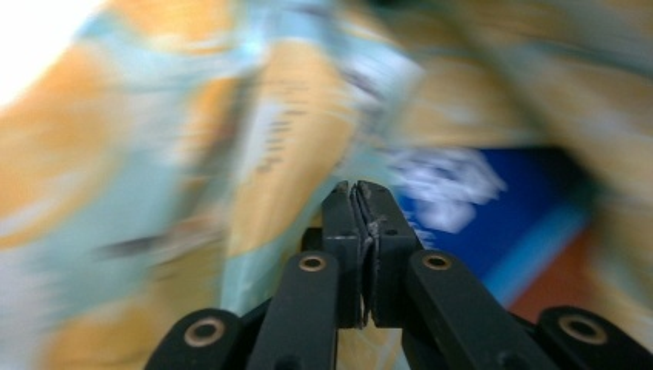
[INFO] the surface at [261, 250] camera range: 99mm
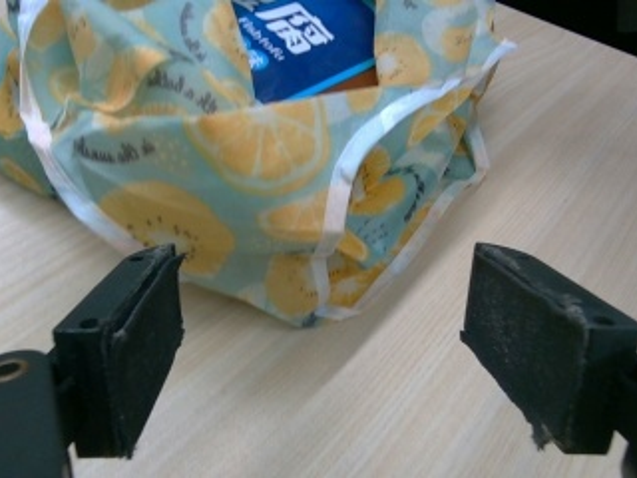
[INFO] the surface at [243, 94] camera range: 189mm
